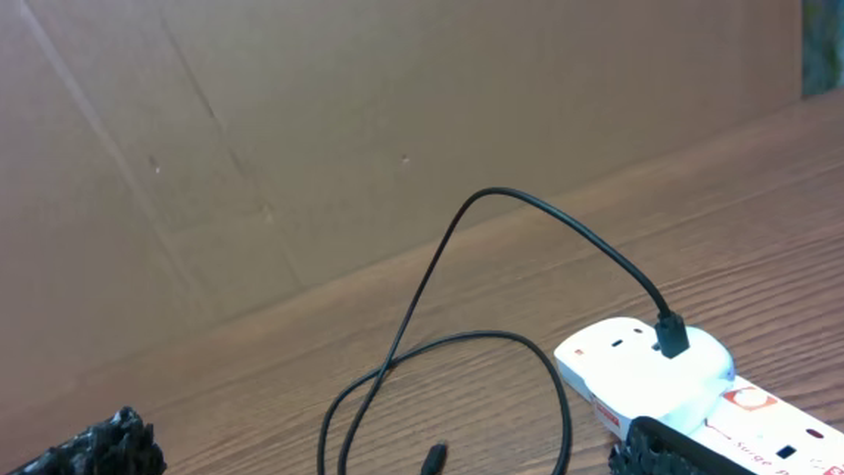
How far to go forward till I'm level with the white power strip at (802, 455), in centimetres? Ignoring sideways offset, the white power strip at (802, 455) is ahead of the fingertips along the gripper's axis by 8.6 cm.
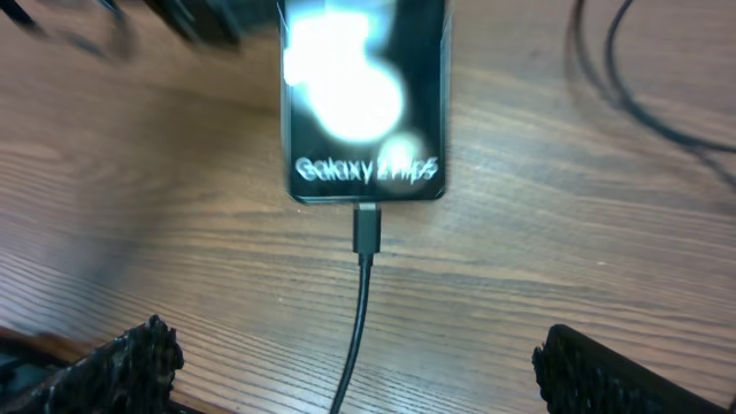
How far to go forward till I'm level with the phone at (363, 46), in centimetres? Ignoring sideways offset, the phone at (363, 46) is ahead of the fingertips along the gripper's axis by 9.9 cm.
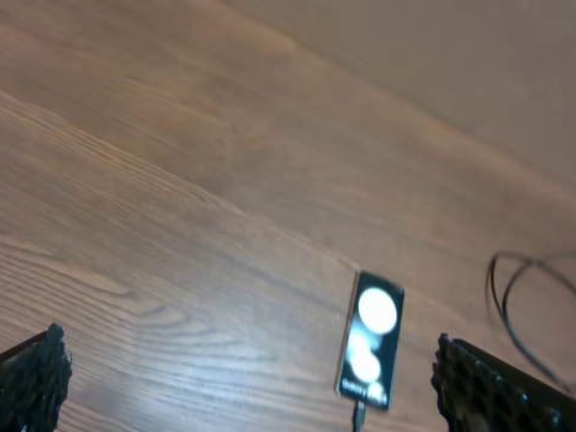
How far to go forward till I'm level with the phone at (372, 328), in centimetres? Ignoring sideways offset, the phone at (372, 328) is ahead of the fingertips along the gripper's axis by 31.4 cm.
